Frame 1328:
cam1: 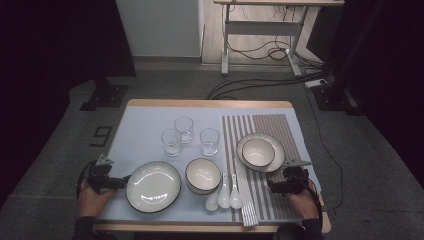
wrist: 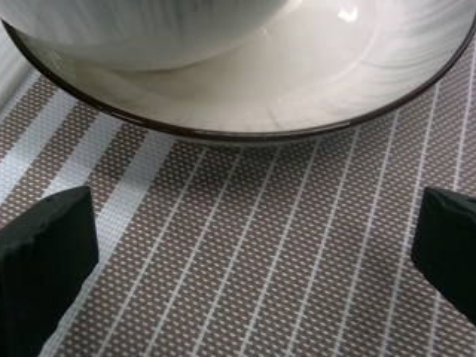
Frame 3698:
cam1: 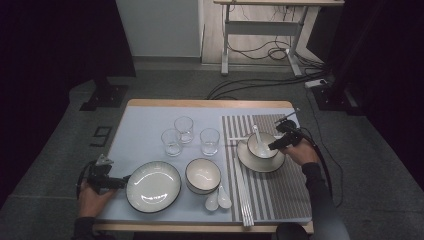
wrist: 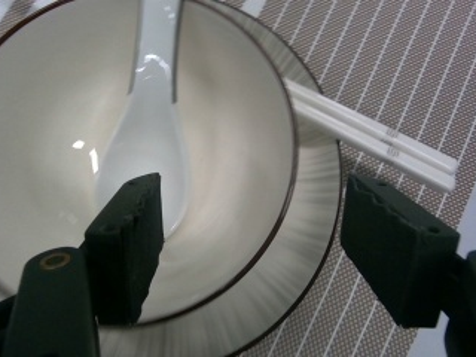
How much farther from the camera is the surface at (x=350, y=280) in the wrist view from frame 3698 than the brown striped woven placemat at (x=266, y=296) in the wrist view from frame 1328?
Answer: 7.2 cm.
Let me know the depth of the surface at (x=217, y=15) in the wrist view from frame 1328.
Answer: 7.7 cm.
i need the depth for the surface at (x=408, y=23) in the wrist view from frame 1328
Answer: 13.5 cm.
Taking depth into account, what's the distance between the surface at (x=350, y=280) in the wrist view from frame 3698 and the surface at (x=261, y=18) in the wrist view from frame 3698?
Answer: 15.7 cm.
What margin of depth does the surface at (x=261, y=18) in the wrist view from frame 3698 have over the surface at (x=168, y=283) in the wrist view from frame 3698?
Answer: 3.4 cm.
